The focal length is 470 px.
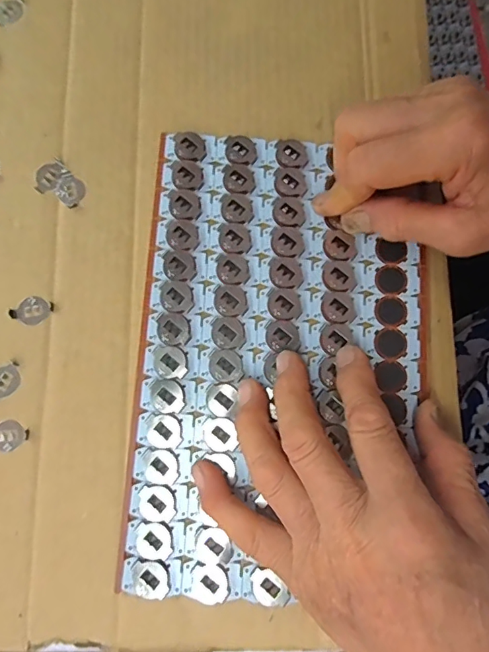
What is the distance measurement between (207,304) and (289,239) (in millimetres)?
59

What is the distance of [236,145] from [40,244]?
0.128m

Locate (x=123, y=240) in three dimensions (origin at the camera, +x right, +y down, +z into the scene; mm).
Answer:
(-70, -49, 270)

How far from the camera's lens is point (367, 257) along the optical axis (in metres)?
0.267

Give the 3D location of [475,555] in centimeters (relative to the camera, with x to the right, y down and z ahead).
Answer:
(9.8, 9.7, 20.0)

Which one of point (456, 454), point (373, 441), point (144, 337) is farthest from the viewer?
point (144, 337)

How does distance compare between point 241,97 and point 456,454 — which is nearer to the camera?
point 456,454

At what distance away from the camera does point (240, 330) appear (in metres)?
0.258

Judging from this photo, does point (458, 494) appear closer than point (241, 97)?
Yes

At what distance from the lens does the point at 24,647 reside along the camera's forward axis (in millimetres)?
237

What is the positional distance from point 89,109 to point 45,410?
0.180m

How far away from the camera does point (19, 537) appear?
0.247m

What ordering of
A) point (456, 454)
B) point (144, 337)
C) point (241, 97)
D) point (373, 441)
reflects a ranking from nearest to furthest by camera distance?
point (373, 441) < point (456, 454) < point (144, 337) < point (241, 97)

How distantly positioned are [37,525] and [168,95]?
25.6 cm

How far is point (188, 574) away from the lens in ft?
0.786

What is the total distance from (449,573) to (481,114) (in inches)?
7.50

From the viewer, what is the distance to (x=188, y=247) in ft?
0.860

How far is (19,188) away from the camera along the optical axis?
277mm

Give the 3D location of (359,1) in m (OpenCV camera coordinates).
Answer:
(0.074, -0.208, 0.297)

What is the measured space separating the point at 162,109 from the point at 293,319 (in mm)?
151

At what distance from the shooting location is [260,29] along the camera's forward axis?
0.963ft

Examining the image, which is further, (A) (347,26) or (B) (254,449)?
(A) (347,26)

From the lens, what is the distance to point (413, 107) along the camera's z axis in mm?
218
